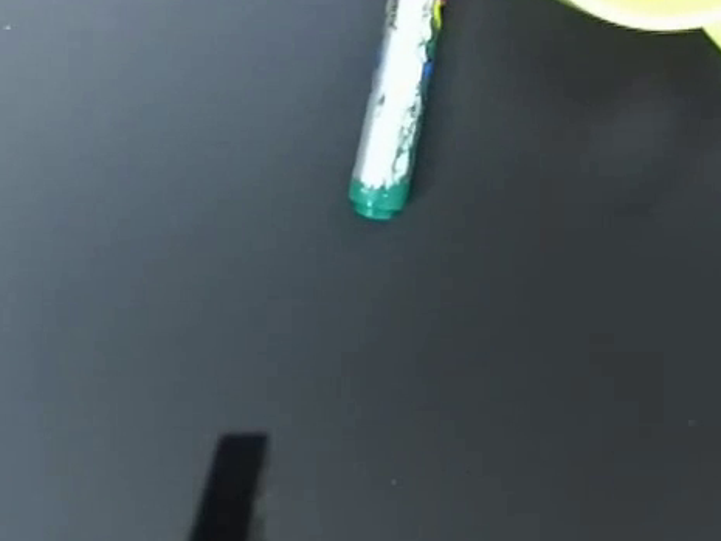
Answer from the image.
Work out how far the marker @ column 400, row 53 is from the camera's viewpoint. In centimetres, please.
Answer: 36 cm
Please determine how far apart the spot at pixel column 611, row 3 and the marker @ column 400, row 53 are. In centimetres, please.
Answer: 9 cm
What is the range offset of the spot at pixel column 20, row 155 behind the spot at pixel column 611, row 3 (centimetres)?
Answer: 10 cm
